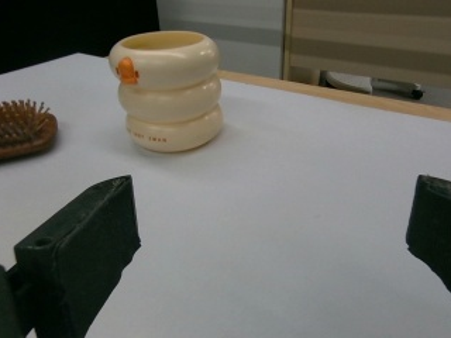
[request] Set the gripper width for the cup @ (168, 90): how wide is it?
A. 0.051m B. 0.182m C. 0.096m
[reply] C
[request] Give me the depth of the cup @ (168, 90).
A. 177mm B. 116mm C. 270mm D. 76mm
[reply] C
